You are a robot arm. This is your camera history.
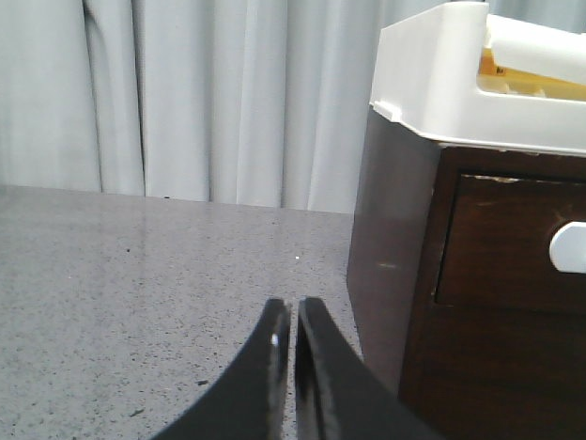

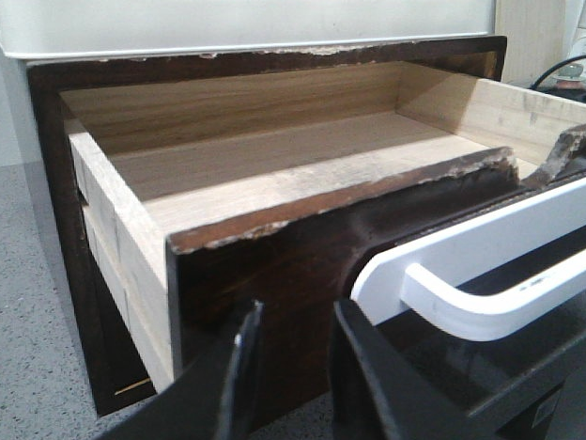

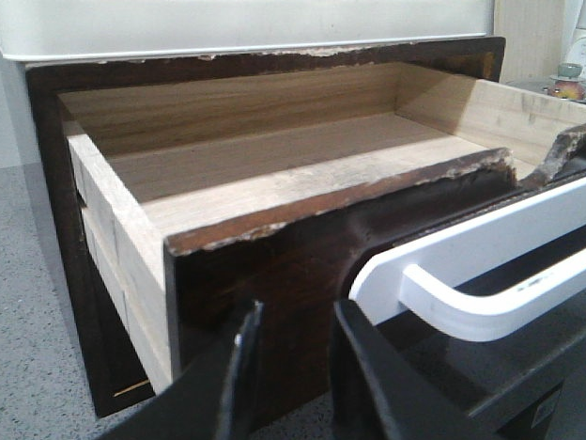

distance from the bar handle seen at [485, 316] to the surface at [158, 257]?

~10cm.

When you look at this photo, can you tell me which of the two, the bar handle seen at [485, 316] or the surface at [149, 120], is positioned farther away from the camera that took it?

The surface at [149, 120].

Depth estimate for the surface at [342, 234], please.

~14cm.

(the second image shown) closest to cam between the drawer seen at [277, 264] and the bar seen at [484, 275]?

The drawer.

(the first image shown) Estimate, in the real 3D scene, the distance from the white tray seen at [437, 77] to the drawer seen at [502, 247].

~10cm.

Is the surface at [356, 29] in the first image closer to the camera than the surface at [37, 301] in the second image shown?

No.

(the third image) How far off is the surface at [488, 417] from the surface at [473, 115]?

~23cm.

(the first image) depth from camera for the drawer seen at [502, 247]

~26cm.

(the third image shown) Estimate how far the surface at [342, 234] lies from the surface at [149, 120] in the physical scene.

~23cm.

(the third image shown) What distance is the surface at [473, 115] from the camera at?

~38cm.

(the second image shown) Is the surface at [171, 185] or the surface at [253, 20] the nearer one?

The surface at [253, 20].

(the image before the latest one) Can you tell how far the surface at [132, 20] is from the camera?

~22cm.

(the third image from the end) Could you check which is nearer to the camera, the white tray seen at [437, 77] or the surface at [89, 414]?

The white tray seen at [437, 77].

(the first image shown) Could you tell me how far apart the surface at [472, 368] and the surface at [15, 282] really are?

~45cm.

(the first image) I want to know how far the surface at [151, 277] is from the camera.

~53cm.

